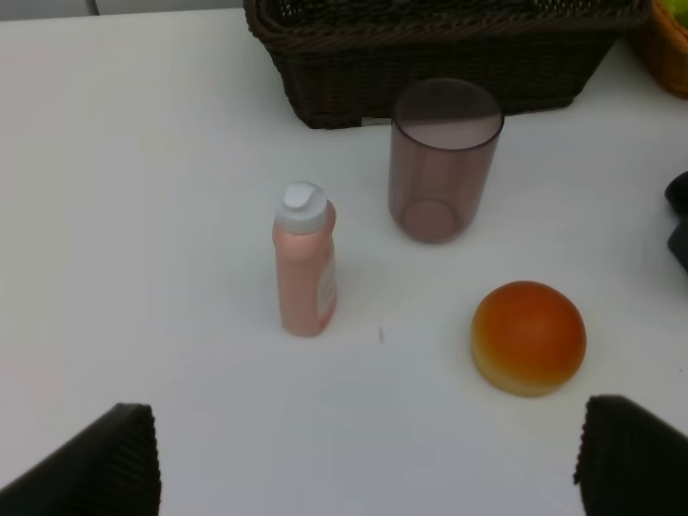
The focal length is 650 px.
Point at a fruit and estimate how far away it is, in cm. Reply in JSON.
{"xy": [529, 339], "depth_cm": 36.9}
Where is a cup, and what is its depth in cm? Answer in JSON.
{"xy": [443, 160], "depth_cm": 38.5}
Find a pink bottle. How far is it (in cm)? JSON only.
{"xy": [306, 261], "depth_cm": 35.0}
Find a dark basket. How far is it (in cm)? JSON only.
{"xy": [430, 53], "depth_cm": 47.2}
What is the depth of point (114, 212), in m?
0.474
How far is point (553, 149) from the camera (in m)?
0.526
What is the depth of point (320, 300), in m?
0.390
